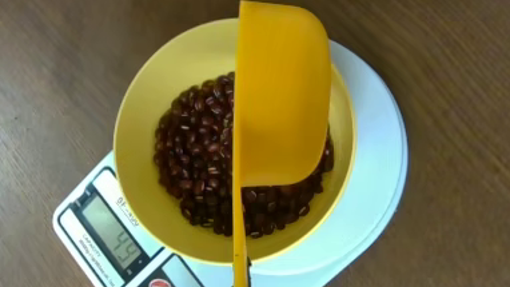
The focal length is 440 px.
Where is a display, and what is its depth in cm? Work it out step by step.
Location: (120, 244)
Opposite edges: (87, 204), (131, 262)
Size in pixels = √((131 - 87)² + (262 - 204)²) = 73 px
True size ≈ 5.0 cm
Depth = focal length × true size / size in pixels = 440 × 5.0 / 73 = 30.1 cm
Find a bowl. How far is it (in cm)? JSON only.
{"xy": [195, 58], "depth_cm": 22.3}
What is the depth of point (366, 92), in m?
0.243
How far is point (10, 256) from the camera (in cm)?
31.7
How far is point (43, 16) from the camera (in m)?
0.336
